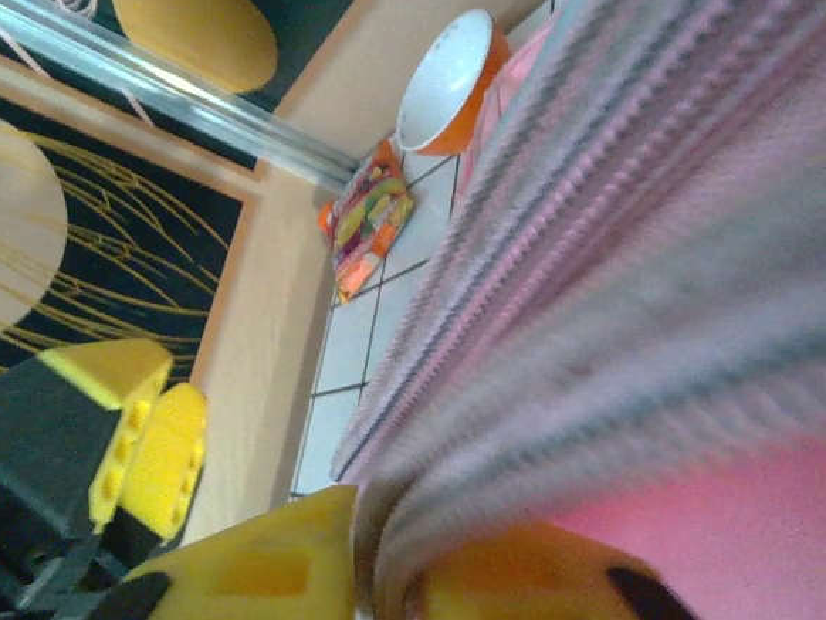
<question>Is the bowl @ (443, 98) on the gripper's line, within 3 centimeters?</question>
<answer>no</answer>
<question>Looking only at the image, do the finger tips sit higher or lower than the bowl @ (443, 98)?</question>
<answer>lower</answer>
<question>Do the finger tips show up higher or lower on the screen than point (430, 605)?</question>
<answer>higher</answer>
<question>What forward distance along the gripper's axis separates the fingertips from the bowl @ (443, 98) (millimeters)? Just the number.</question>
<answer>441</answer>
